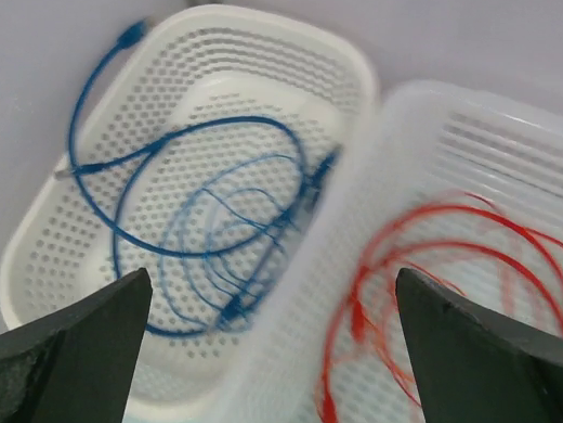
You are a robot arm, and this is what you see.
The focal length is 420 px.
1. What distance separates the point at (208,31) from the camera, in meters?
0.435 m
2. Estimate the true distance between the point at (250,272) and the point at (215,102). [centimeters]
20.0 cm
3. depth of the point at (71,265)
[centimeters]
41.3 cm
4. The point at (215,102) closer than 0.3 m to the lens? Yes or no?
no
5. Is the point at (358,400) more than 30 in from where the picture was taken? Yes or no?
no
